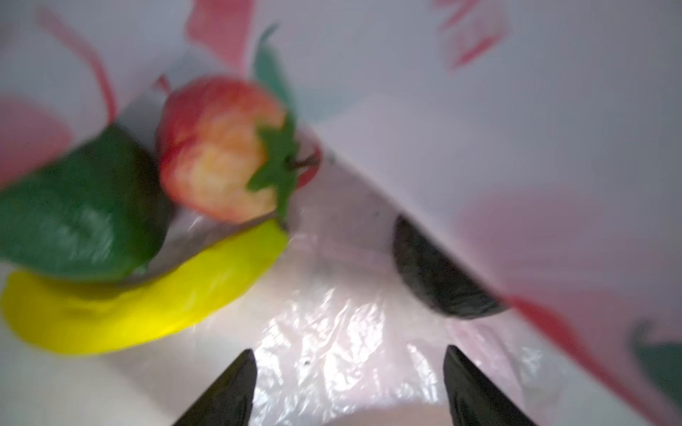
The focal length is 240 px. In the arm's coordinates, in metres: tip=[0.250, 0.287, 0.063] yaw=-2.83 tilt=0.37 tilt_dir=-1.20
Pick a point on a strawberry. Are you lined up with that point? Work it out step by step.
Strawberry: at (217, 147)
Where the gripper would land: (345, 300)
Error right in the picture: about -0.051 m
Error up in the picture: about 0.077 m
Picture right, in the arm's axes = (cos(yaw), sin(yaw)) = (cos(-2.83), sin(-2.83)) = (-0.952, -0.307)
Picture up, in the arm's axes = (-sin(yaw), cos(yaw)) = (0.307, -0.952)
Move = error right * picture right + error up * picture up = -0.051 * (-0.952, -0.307) + 0.077 * (0.307, -0.952) = (0.072, -0.058) m
Goal = tip + move = (0.250, 0.287) + (0.072, -0.058) = (0.322, 0.229) m
Distance to move = sqrt(0.072^2 + (-0.058)^2) = 0.092 m
Lined up (within 0.02 m)? 0.092 >= 0.02, so no
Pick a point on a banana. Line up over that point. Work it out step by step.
Banana: at (147, 295)
Where the gripper would land: (345, 300)
Error right in the picture: about -0.093 m
Error up in the picture: about 0.015 m
Picture right, in the arm's axes = (cos(yaw), sin(yaw)) = (cos(-2.83), sin(-2.83)) = (-0.952, -0.307)
Picture up, in the arm's axes = (-sin(yaw), cos(yaw)) = (0.307, -0.952)
Move = error right * picture right + error up * picture up = -0.093 * (-0.952, -0.307) + 0.015 * (0.307, -0.952) = (0.093, 0.014) m
Goal = tip + move = (0.250, 0.287) + (0.093, 0.014) = (0.343, 0.301) m
Distance to move = sqrt(0.093^2 + 0.014^2) = 0.094 m
Lined up already (within 0.02 m)? 0.094 >= 0.02, so no
